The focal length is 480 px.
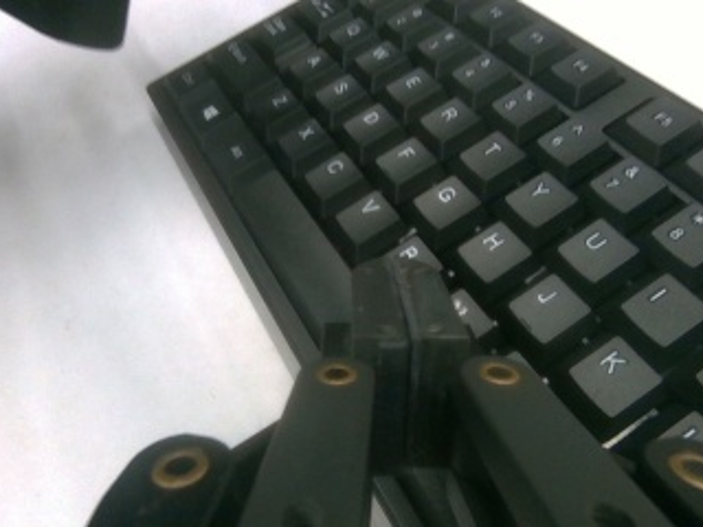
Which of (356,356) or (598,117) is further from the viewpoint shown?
(598,117)

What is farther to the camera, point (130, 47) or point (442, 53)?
point (130, 47)

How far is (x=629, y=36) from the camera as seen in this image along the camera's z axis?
178 millimetres

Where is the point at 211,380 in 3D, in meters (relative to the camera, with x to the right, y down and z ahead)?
(-0.040, 0.033, 0.135)

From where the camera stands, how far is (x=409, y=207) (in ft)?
0.429

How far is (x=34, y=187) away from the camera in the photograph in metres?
0.188

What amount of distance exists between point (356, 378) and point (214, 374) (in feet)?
0.269

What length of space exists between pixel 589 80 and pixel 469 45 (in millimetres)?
40

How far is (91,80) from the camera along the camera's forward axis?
218 millimetres

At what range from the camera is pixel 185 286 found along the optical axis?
0.153 m

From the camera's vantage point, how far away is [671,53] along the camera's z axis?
6.68 inches

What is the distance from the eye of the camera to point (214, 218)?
16.5cm

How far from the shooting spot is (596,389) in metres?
0.097

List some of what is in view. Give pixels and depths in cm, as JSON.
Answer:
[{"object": "space bar", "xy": [284, 236], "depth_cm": 13.5}]

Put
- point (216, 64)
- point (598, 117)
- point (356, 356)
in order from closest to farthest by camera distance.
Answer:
point (356, 356) → point (598, 117) → point (216, 64)

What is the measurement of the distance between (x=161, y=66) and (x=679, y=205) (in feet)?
0.678

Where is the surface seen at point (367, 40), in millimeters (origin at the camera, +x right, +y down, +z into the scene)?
(6, -79, 168)

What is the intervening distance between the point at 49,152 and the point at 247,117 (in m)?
0.095
